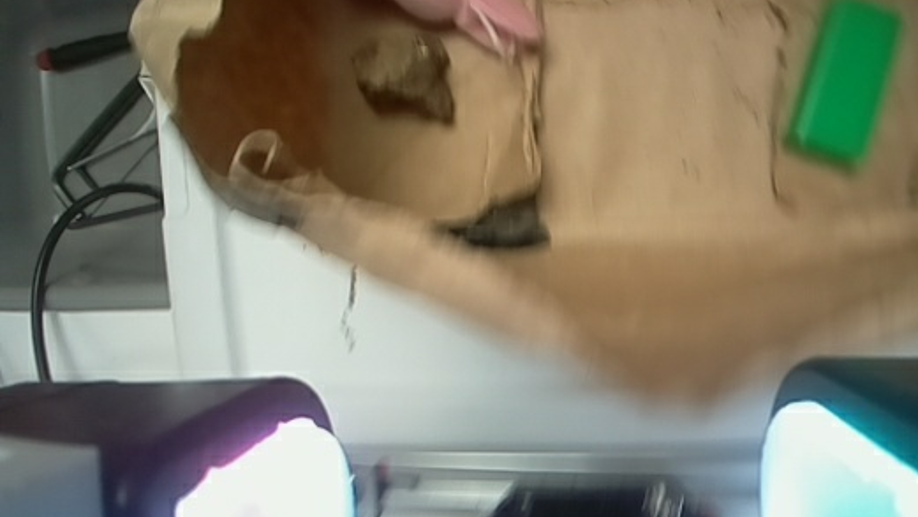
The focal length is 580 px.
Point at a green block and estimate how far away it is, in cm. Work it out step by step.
Pixel: (843, 80)
Endpoints: (805, 68), (885, 94)
Span in pixels = sqrt((885 - 805)**2 + (94 - 68)**2) = 84 px
True span ~ 3.6 cm
Distance = focal length * true span / span in pixels = 580 * 3.6 / 84 = 24.9 cm
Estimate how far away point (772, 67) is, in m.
0.25
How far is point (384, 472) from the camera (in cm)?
27.2
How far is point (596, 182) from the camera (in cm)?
25.6
